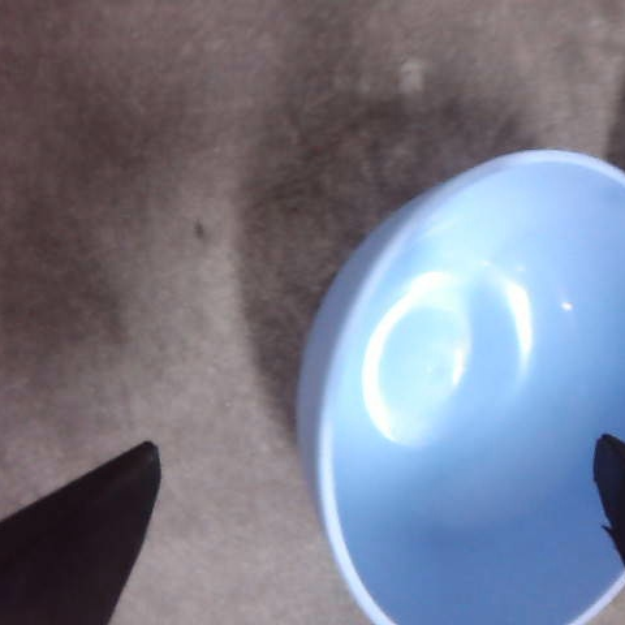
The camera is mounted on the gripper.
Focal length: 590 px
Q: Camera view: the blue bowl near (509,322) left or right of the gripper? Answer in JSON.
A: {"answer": "right"}
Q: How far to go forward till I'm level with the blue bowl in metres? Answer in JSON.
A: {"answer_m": 0.09}
